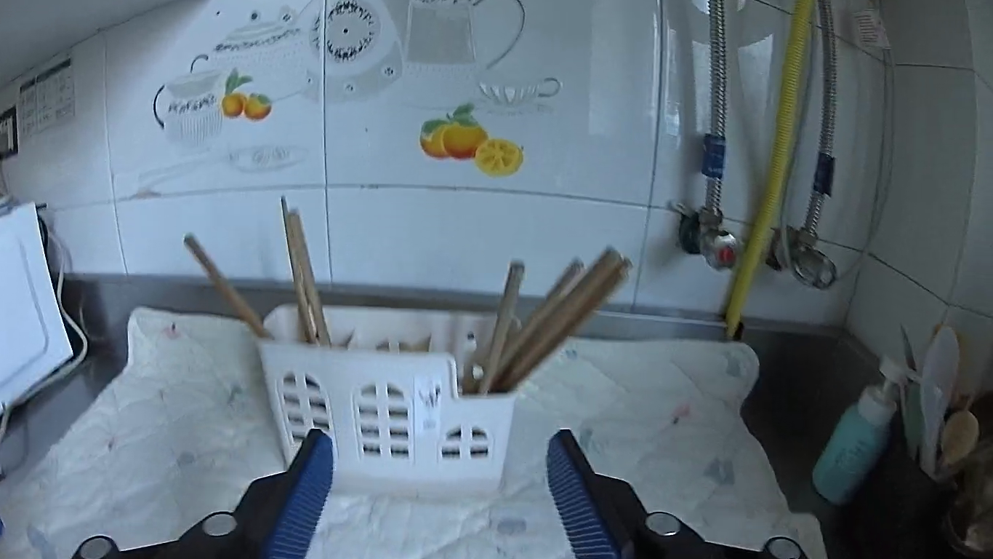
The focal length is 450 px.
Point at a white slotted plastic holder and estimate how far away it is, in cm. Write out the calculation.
Position in the image: (395, 416)
Opposite edges: (269, 395), (512, 408)
Apparent span = sqrt((512 - 269)^2 + (408 - 395)^2) = 243 px
Physical span: about 18.5 cm
Depth = focal length * physical span / apparent span = 450 * 18.5 / 243 = 34.3 cm
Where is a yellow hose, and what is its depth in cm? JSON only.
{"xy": [778, 180], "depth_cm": 32.8}
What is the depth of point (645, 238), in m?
0.415
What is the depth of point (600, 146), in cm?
38.4
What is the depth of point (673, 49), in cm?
32.6
